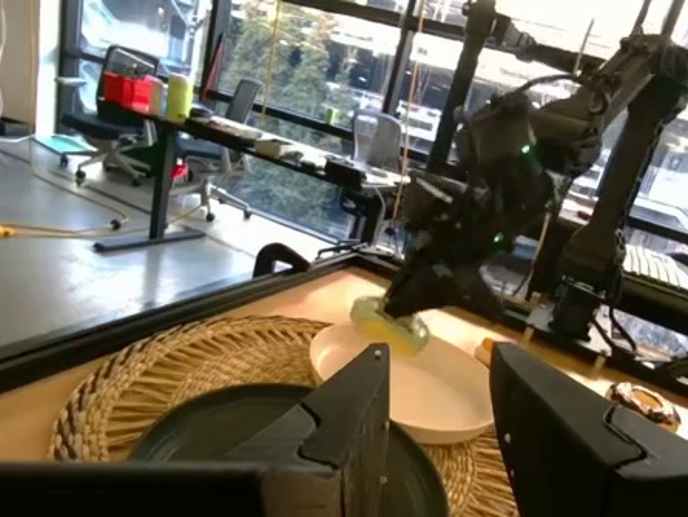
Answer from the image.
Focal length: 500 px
Input: What left-right shift would put the TCP in line with the black plate seen at (218, 419), in millimeters? Answer in a sentence.
Output: The left/right gap between the gripper fingers and the black plate seen at (218, 419) measures 137 mm to the left.
Input: From the fingertips, how far forward (along the gripper axis) is the black plate seen at (218, 419), in millimeters? Answer in a sentence.
Output: For the fingertips to be even with the black plate seen at (218, 419), the arm must advance 200 mm.
Input: Looking at the wrist camera feed, what's the up/down separation between the black plate seen at (218, 419) and the gripper's pointing line, in millimeters? Answer in a sentence.
Output: The gripper's vertical error to the black plate seen at (218, 419), expressed in its own frame, is 154 mm down.
